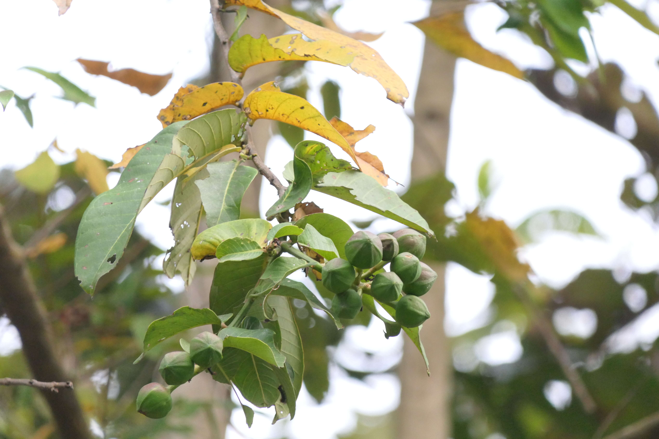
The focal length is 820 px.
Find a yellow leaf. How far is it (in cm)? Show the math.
Position in the image: (284, 50)
Opposite edges: (229, 52), (351, 52)
Size in the image = 351 − 229 = 122 px
Real size ≈ 9.5 cm
Distance = focal length × real size ÷ size in the image = 820 × 9.5 ÷ 122 = 63.9 cm
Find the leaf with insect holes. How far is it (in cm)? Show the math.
Position in the image: (145, 186)
Opposite edges: (75, 273), (224, 110)
Size in the image = √((224 − 75)² + (273 − 110)²) = 221 px
Real size ≈ 15.2 cm
Distance = focal length × real size ÷ size in the image = 820 × 15.2 ÷ 221 = 56.4 cm
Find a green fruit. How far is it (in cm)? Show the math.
Position in the image: (364, 249)
Opposite edges: (345, 249), (381, 250)
Size in the image = √((381 − 345)² + (250 − 249)²) = 36 px
Real size ≈ 2.3 cm
Distance = focal length × real size ÷ size in the image = 820 × 2.3 ÷ 36 = 52.4 cm
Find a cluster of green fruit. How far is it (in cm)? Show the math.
Position in the image: (383, 281)
Opposite edges: (321, 273), (436, 278)
Size in the image = √((436 − 321)² + (278 − 273)²) = 115 px
Real size ≈ 7.5 cm
Distance = focal length × real size ÷ size in the image = 820 × 7.5 ÷ 115 = 53.5 cm
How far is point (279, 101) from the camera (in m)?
0.602
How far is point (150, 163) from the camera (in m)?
0.567
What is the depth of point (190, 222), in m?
0.626
